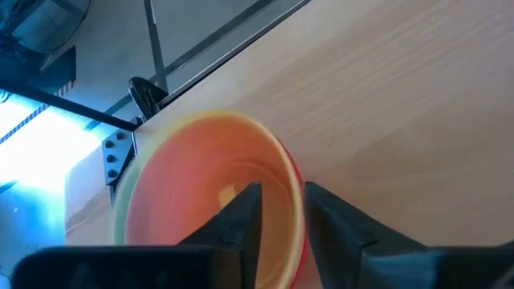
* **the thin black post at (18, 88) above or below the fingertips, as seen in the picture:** above
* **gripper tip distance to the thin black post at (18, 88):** 231 mm
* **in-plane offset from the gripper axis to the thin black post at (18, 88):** left by 201 mm, up by 29 mm
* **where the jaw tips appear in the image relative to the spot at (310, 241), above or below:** above
